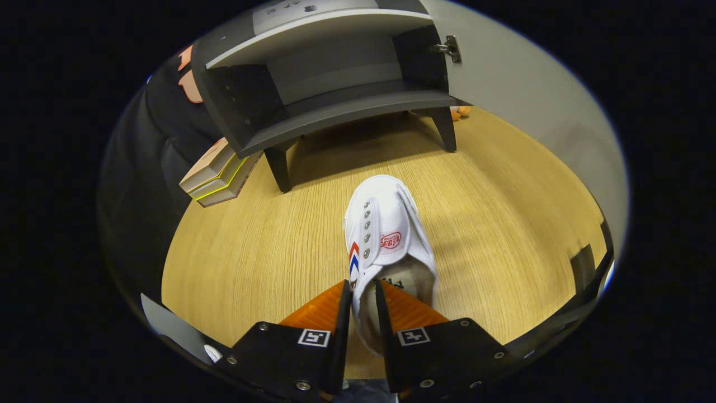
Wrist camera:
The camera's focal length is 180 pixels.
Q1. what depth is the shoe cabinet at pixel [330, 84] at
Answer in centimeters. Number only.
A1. 40.3

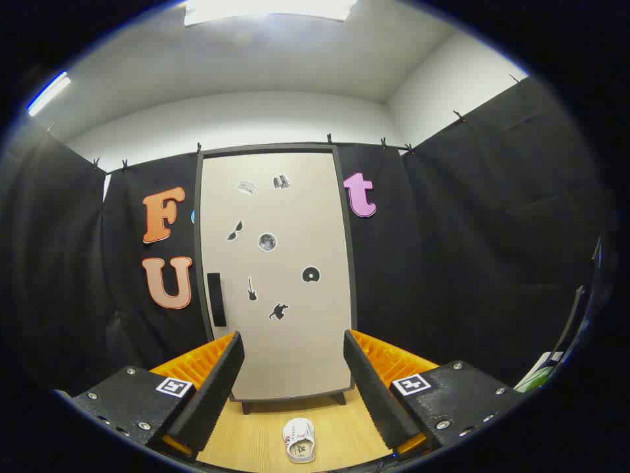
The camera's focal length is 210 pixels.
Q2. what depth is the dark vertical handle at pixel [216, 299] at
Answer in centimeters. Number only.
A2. 42.3

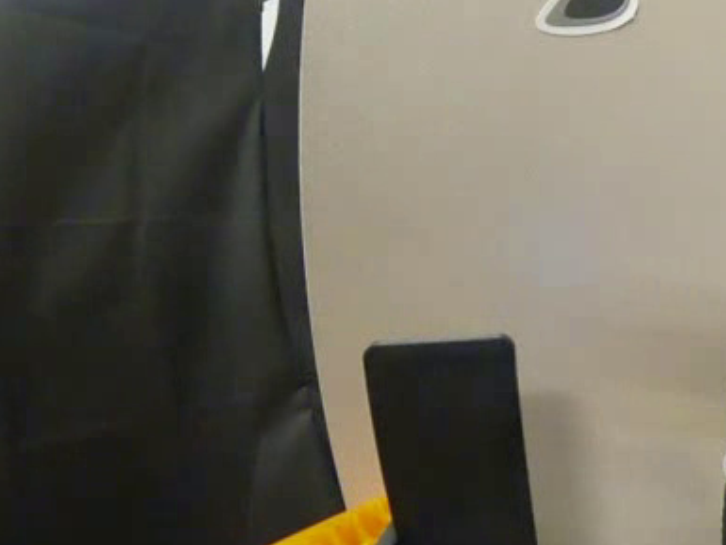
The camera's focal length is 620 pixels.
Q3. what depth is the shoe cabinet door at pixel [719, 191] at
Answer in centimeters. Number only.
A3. 13.0

